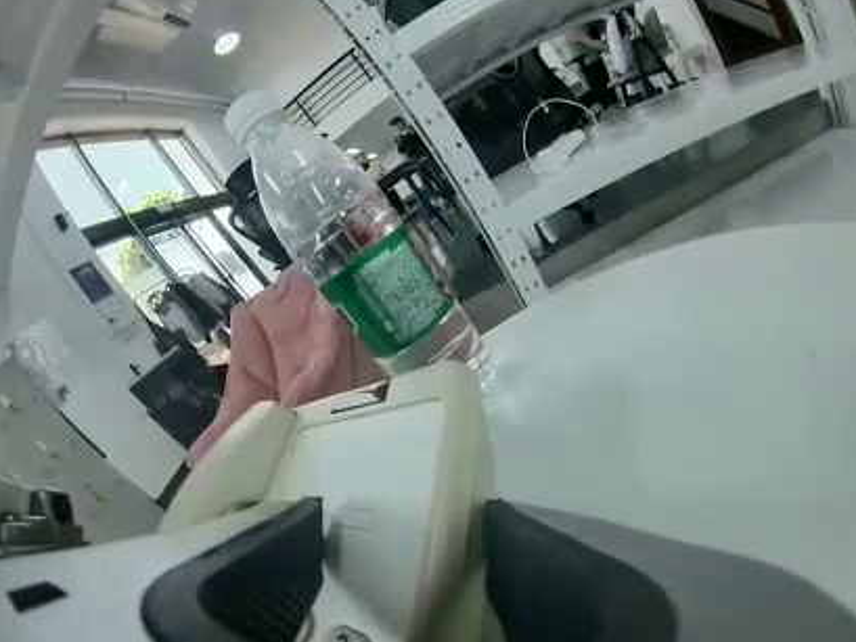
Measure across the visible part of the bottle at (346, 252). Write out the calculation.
Physical size ~ 5.6 cm
Endpoints: (313, 277), (398, 215)
Size in the image = sqrt((398 - 313)**2 + (277 - 215)**2) = 105 px
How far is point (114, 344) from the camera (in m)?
2.497
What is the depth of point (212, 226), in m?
5.004
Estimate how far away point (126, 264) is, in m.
3.276
